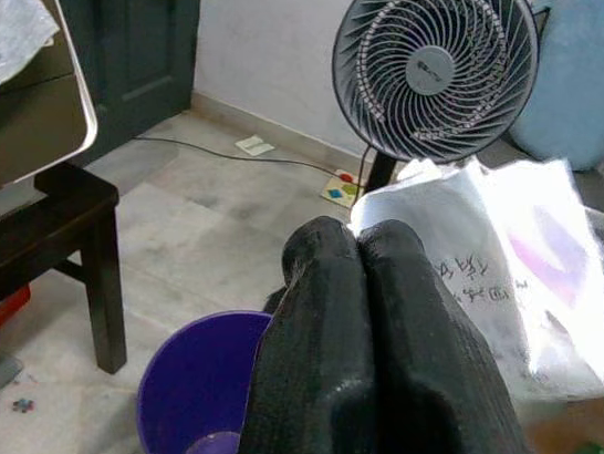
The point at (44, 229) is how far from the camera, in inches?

21.5 inches

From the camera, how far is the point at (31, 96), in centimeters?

44.5 centimeters

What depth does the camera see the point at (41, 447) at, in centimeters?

76.1 centimeters

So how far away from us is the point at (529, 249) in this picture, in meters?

0.096 meters

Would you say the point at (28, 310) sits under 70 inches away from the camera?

Yes

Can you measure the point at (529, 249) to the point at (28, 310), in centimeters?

103.7 centimeters

